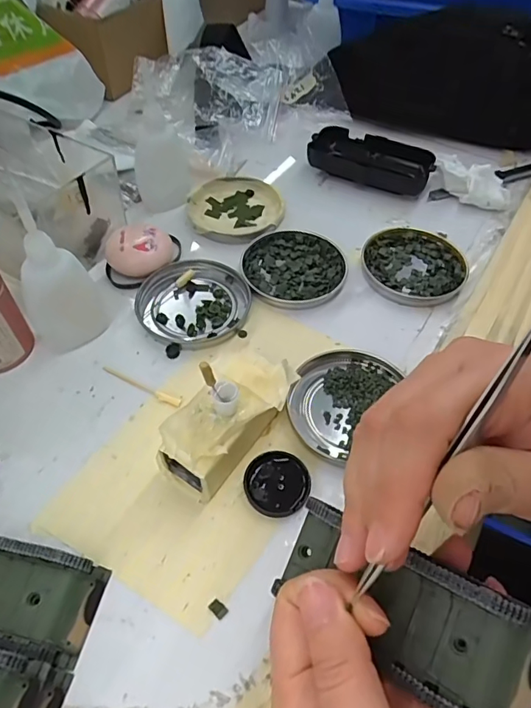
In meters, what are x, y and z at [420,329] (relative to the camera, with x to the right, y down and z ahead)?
(0.110, -0.017, 0.347)

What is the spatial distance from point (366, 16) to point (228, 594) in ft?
2.021

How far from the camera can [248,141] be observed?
0.482 meters

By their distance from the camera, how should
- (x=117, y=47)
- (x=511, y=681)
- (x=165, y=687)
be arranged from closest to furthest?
(x=511, y=681), (x=165, y=687), (x=117, y=47)

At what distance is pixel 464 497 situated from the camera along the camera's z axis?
0.425 ft

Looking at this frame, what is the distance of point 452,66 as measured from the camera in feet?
1.696

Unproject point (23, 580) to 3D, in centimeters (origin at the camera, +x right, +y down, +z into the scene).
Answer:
(-11.3, 10.6, 22.9)

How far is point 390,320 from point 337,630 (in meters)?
0.233

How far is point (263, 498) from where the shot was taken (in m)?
0.266

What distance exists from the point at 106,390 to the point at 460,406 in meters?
0.227

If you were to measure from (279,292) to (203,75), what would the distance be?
29.1 centimetres

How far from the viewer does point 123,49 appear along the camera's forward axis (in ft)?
1.695

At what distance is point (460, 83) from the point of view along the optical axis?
0.523m

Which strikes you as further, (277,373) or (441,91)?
(441,91)

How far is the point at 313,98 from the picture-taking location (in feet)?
1.729

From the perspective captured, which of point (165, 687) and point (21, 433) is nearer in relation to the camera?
point (165, 687)

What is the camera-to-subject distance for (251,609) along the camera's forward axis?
0.234m

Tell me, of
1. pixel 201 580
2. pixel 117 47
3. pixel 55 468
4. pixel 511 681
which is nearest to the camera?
pixel 511 681

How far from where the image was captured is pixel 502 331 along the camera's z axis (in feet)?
1.115

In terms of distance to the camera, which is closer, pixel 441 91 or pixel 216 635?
pixel 216 635

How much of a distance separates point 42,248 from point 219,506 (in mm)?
176

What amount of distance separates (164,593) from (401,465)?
0.154m

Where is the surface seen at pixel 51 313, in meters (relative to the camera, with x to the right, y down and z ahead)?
(-0.133, -0.025, 0.303)
